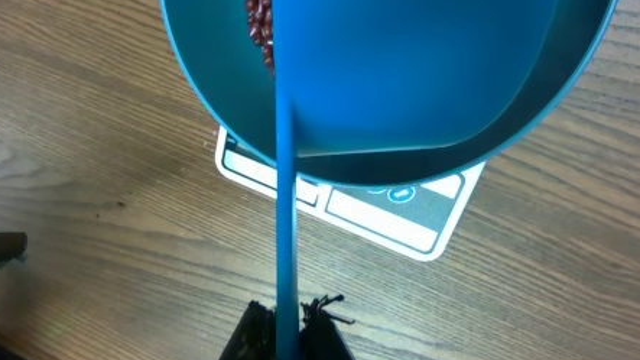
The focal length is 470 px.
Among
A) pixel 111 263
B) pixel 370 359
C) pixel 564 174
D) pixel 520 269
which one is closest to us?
pixel 564 174

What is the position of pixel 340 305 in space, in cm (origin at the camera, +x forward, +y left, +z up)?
(32.3, -1.3, -8.5)

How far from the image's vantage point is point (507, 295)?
28.7 cm

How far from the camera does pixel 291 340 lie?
7.4 centimetres

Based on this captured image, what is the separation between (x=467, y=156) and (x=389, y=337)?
185mm

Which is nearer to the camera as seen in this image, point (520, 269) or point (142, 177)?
point (520, 269)

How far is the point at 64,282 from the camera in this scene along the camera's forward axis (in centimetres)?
40.2

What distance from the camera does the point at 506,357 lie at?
0.980ft

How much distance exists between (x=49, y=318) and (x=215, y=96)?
342 mm

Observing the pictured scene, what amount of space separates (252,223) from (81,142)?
5.96 inches

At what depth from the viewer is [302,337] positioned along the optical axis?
8.1cm

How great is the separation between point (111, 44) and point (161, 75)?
0.145 ft

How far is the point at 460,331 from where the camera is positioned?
303 millimetres

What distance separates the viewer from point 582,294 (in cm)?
27.4

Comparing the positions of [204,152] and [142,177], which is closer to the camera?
[204,152]

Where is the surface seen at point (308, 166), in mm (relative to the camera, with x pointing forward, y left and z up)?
(197, 5, 6)

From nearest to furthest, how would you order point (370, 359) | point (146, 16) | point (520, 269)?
point (520, 269), point (146, 16), point (370, 359)

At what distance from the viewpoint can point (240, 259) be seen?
0.337 metres

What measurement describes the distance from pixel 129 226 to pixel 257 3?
21.8 centimetres

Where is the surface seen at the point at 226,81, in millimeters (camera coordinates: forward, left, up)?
(208, 42, 45)

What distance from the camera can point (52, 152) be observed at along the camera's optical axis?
0.364 m

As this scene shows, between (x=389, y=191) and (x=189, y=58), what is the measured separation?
0.134 m

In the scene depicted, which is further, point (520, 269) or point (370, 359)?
point (370, 359)
